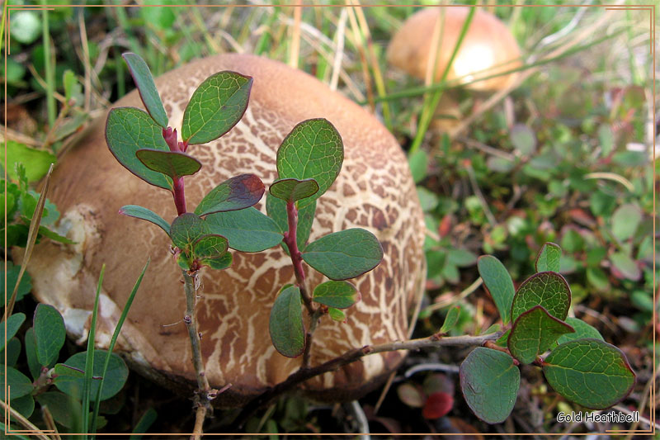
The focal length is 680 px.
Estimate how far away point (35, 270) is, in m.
0.21
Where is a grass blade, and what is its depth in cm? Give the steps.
Location: (113, 342)
Endpoints: (90, 431), (149, 259)
Apparent size = √((149 - 90)² + (431 - 259)²) = 182 px
Real size ≈ 4.6 cm
Depth = focal length × real size / apparent size = 680 × 4.6 / 182 = 17.2 cm
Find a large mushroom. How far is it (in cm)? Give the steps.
Location: (249, 276)
Endpoints: (18, 259), (424, 229)
Apparent size = √((424 - 18)² + (259 - 229)²) = 407 px
Real size ≈ 12.5 cm
Depth = focal length × real size / apparent size = 680 × 12.5 / 407 = 20.9 cm
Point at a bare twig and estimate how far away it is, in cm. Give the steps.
Location: (351, 359)
Endpoints: (234, 421), (499, 332)
Apparent size = √((499 - 234)² + (421 - 332)²) = 280 px
Real size ≈ 7.6 cm
Depth = focal length × real size / apparent size = 680 × 7.6 / 280 = 18.5 cm
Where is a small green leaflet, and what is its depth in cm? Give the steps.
Location: (589, 373)
Endpoints: (544, 361), (634, 384)
Apparent size = √((634 - 544)² + (384 - 361)²) = 93 px
Real size ≈ 2.0 cm
Depth = focal length × real size / apparent size = 680 × 2.0 / 93 = 14.6 cm
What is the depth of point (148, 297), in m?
0.20
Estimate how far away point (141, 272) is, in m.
0.20
